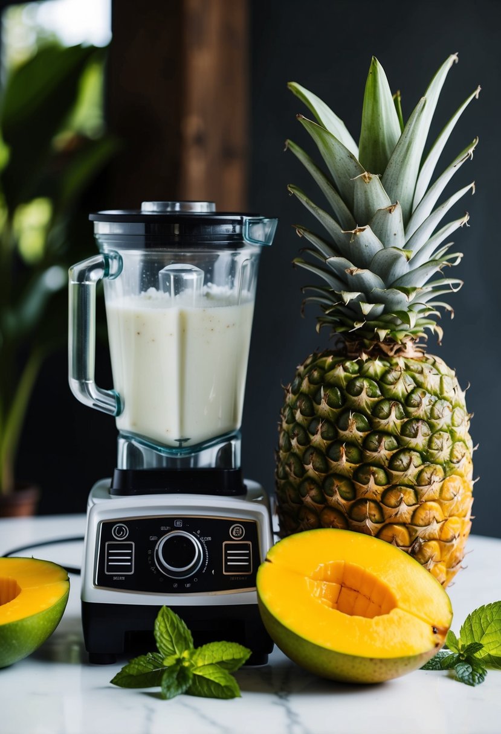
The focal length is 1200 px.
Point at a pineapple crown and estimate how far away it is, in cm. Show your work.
Location: (381, 214)
Edges: (378, 62), (381, 346)
Apparent span = √((381 − 378)² + (346 − 62)²) = 284 px
Real span ≈ 23.2 cm
Depth = focal length × real span / apparent span = 1200 × 23.2 / 284 = 98.0 cm
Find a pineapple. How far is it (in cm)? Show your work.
Location: (378, 329)
Edges: (374, 58), (385, 539)
Apparent span = √((385 − 374)² + (539 − 58)²) = 481 px
Real span ≈ 39.2 cm
Depth = focal length × real span / apparent span = 1200 × 39.2 / 481 = 97.8 cm
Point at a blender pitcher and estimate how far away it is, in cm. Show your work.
Location: (170, 327)
Edges: (161, 464), (176, 202)
Apparent span = √((176 − 161)² + (464 − 202)²) = 262 px
Real span ≈ 21.4 cm
Depth = focal length × real span / apparent span = 1200 × 21.4 / 262 = 98.0 cm
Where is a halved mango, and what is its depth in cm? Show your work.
Location: (350, 605)
Edges: (258, 574), (445, 636)
Apparent span = √((445 − 258)² + (636 − 574)²) = 197 px
Real span ≈ 13.9 cm
Depth = focal length × real span / apparent span = 1200 × 13.9 / 197 = 84.7 cm
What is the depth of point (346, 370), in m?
0.98
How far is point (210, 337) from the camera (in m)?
0.97
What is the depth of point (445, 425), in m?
0.97
